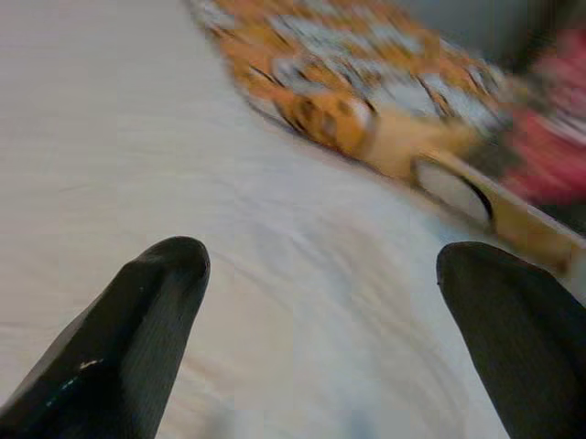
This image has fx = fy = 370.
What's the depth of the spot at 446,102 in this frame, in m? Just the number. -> 0.630
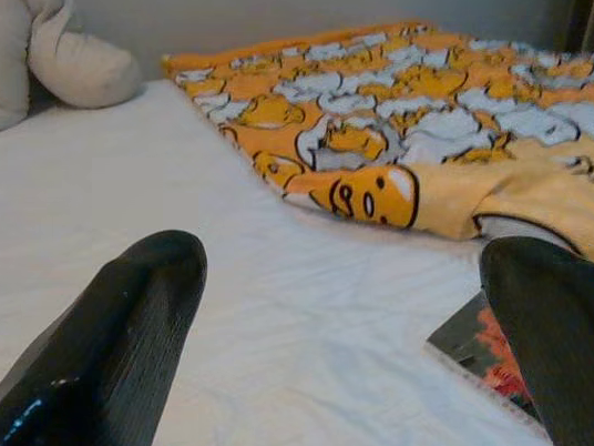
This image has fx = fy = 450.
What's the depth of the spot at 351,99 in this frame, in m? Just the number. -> 0.834
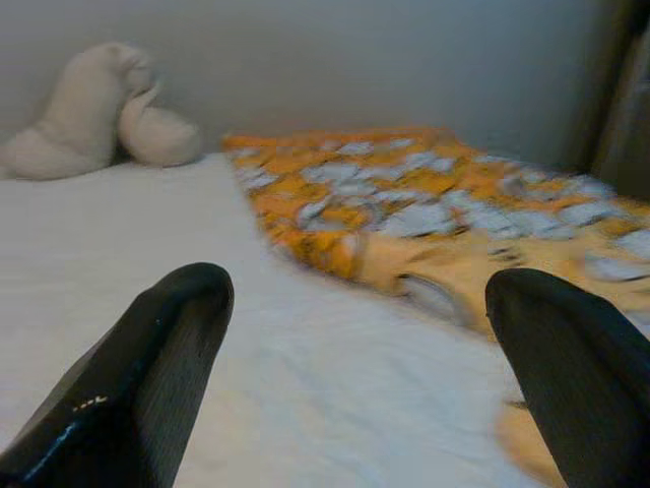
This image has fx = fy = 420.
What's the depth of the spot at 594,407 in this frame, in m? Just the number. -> 0.068
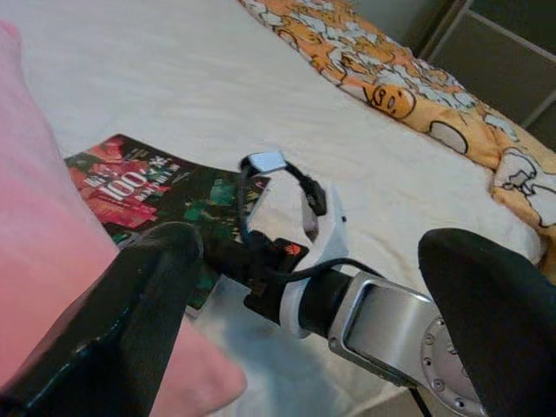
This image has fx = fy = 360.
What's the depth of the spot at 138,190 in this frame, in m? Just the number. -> 0.335
